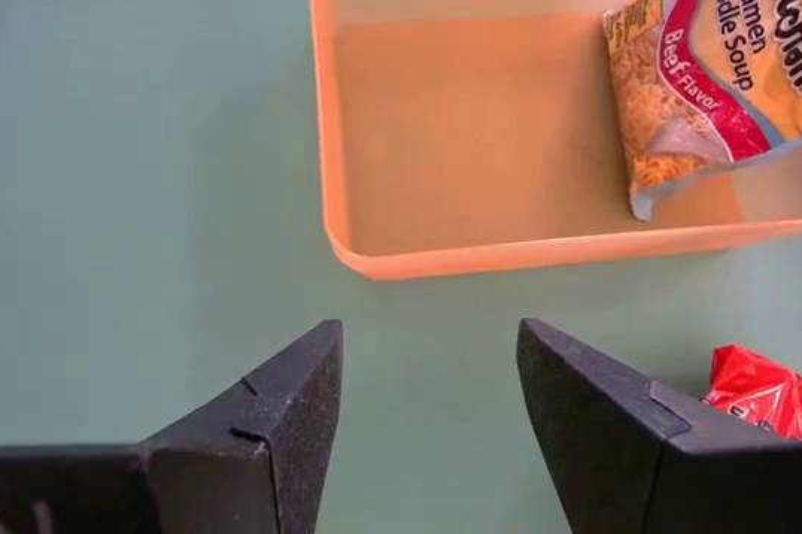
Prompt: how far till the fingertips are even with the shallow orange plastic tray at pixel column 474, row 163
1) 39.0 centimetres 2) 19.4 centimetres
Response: 2

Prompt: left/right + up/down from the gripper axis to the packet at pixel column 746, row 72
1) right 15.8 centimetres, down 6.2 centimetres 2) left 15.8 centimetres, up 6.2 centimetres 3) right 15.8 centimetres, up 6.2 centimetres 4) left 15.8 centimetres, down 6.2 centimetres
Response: 3

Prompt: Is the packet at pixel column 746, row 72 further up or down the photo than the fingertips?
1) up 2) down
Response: 1

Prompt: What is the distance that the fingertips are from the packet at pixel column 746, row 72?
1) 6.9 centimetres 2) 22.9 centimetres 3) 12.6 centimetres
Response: 2

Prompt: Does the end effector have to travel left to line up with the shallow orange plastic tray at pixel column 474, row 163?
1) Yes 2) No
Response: 2

